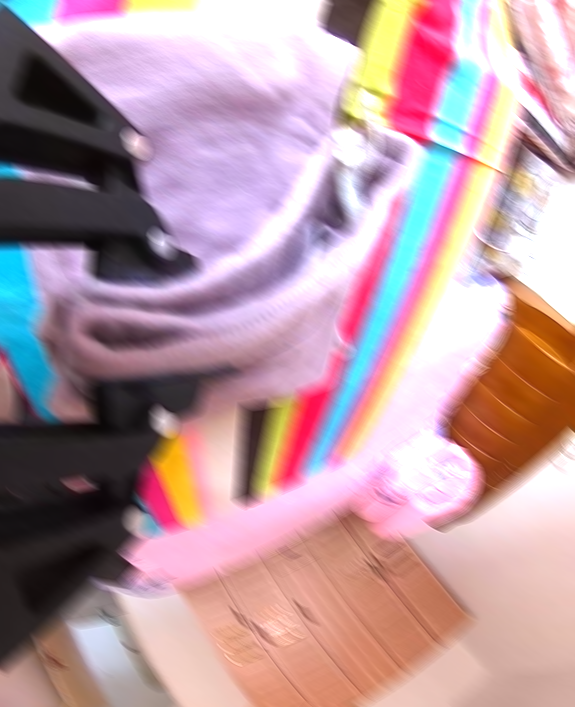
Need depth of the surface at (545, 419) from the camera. Depth: 1.22 m.
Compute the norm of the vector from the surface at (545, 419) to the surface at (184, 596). Straight line: 2.82 m.
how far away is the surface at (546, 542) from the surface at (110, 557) About 2.39 m apart.
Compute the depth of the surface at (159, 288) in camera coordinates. It's roughly 0.08 m from the lens.
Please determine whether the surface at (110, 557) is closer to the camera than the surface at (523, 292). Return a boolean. True
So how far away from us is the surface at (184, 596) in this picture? It's about 2.08 m away.
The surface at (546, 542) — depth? Maybe 1.35 m.
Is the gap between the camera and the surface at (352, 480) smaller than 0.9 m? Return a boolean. False
